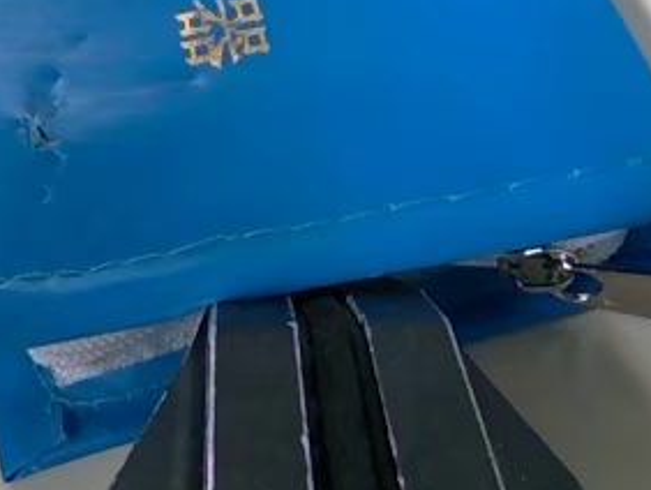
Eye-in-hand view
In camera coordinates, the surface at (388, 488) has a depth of 0.064 m.
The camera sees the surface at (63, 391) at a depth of 0.102 m.
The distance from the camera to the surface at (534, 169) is 0.092 m.
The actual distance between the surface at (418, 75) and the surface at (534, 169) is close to 0.017 m.
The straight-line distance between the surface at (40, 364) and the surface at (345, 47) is 0.049 m.
